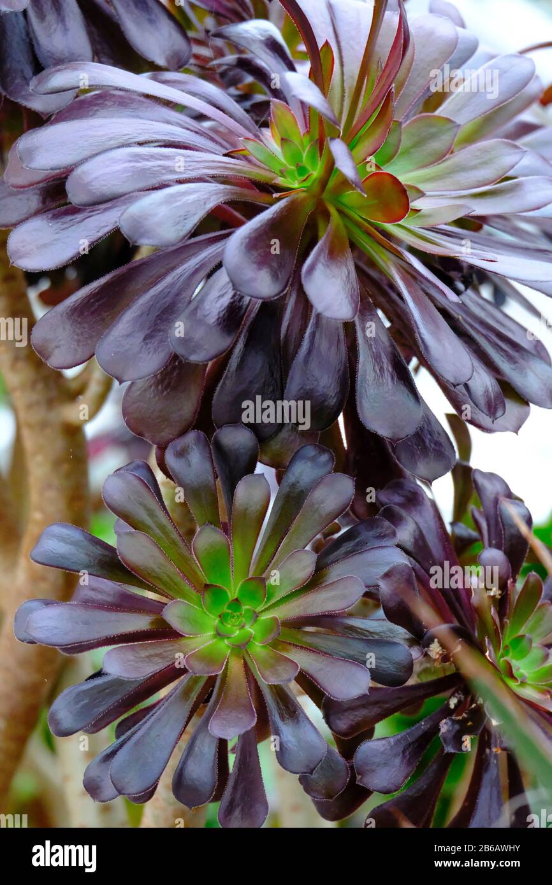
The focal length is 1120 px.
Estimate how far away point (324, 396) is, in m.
0.452
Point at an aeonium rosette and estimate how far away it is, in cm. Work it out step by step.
Pixel: (218, 625)
Edge pixels: (140, 802), (303, 448)
Apparent size = √((303 − 140)² + (802 − 448)²) = 390 px
True size ≈ 16.0 cm
Depth = focal length × true size ÷ apparent size = 1120 × 16.0 ÷ 390 = 45.9 cm
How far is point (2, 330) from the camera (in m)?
0.593
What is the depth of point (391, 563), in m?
0.460
